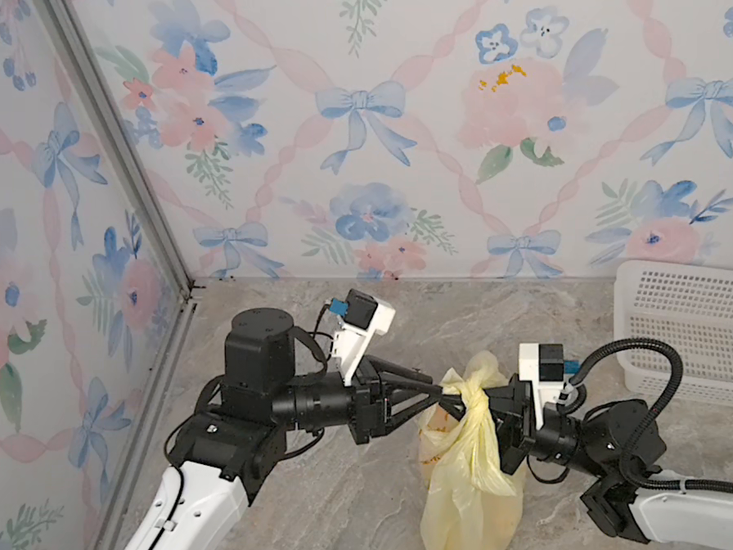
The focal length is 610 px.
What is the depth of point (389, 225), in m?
1.174
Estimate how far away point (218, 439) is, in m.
0.537
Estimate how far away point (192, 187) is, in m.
1.103
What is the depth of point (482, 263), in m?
1.247
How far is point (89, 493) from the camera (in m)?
0.957
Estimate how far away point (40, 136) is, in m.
0.861
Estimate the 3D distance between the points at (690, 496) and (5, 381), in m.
0.806
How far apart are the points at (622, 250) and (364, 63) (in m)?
0.612
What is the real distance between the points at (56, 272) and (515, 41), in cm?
74.9
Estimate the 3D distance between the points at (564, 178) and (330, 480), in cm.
66.2
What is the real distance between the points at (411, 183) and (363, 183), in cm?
8.7
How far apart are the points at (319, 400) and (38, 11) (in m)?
0.695
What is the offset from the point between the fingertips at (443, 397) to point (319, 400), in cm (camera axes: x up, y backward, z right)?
0.2, 6.8, -12.5
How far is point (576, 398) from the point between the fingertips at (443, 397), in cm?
14.9
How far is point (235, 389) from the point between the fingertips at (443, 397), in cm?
22.6
